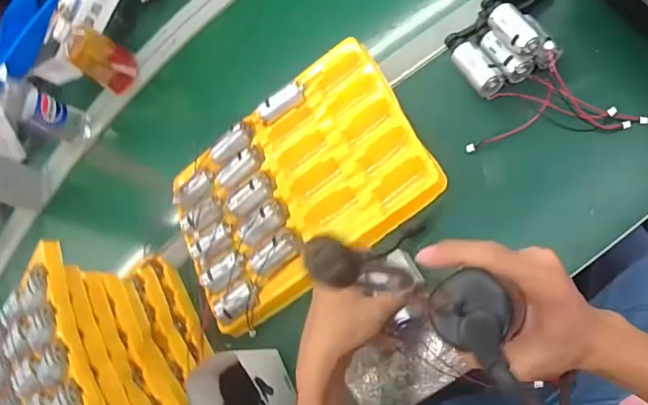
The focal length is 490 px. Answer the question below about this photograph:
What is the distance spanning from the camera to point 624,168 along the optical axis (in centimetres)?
42.8

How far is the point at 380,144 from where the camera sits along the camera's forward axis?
538 millimetres

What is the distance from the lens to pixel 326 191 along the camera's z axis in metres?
0.56

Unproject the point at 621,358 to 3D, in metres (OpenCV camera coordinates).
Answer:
(0.181, 0.104, 0.258)

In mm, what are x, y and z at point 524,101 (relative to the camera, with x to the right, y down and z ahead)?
(211, -110, 484)

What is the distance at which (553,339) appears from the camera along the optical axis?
24.8cm

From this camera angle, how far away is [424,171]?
49.9 centimetres

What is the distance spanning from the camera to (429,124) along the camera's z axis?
0.53 metres

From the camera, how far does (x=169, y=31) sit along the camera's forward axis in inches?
31.45

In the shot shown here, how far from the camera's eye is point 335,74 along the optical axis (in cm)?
59.1

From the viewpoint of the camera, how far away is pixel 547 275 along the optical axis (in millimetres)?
250
